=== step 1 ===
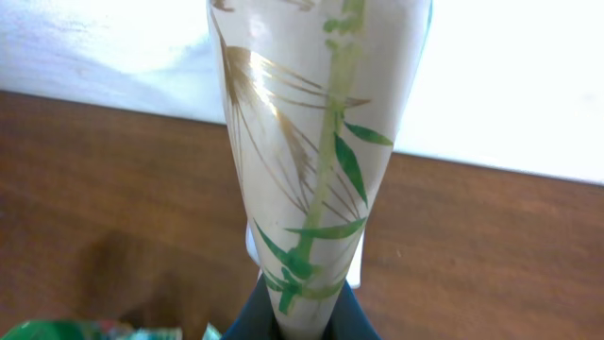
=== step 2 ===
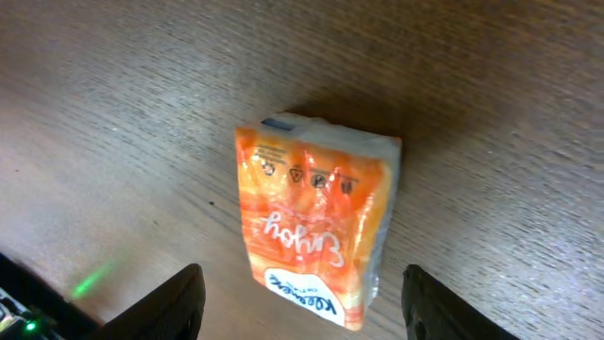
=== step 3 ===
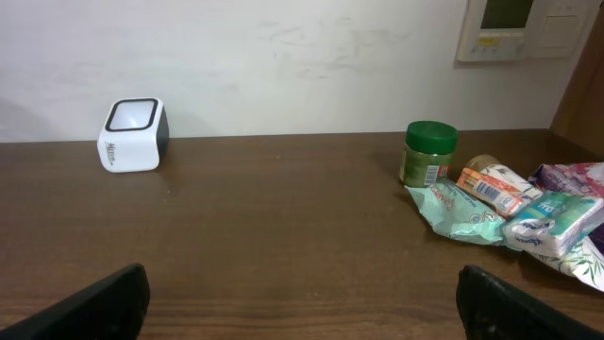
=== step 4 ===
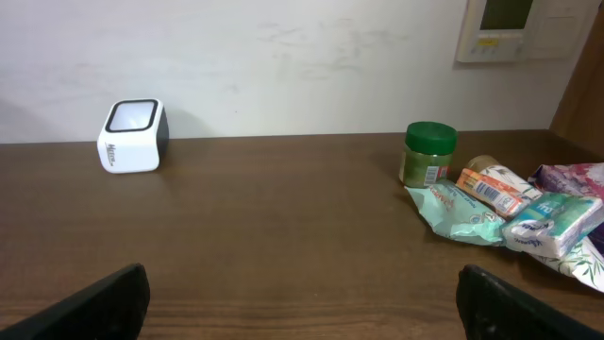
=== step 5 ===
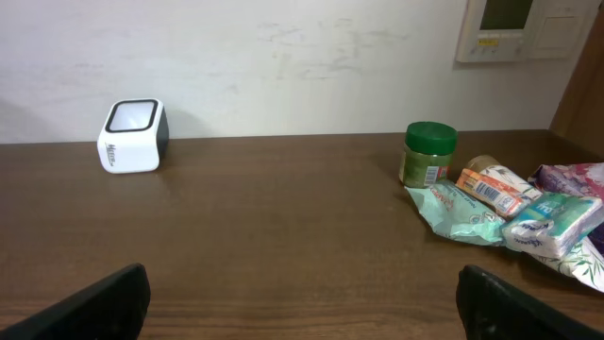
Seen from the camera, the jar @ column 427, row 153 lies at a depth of 40.8 centimeters.
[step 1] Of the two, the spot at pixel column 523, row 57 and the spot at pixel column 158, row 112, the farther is the spot at pixel column 158, row 112.
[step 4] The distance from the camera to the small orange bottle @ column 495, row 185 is 35.7 centimeters.
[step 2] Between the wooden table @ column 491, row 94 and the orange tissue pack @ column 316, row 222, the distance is 6.1 centimeters.
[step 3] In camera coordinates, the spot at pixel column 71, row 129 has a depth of 60.6 centimeters.
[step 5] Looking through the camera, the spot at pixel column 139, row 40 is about 53.7 centimeters away.
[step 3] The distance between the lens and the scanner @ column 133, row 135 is 48.0 centimeters.
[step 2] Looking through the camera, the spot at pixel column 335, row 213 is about 9.0 centimeters away.
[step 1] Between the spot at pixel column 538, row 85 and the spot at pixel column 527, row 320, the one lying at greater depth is the spot at pixel column 527, row 320.
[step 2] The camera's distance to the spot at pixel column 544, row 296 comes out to 10.4 centimeters.
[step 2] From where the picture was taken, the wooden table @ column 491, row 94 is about 8.4 centimeters away.
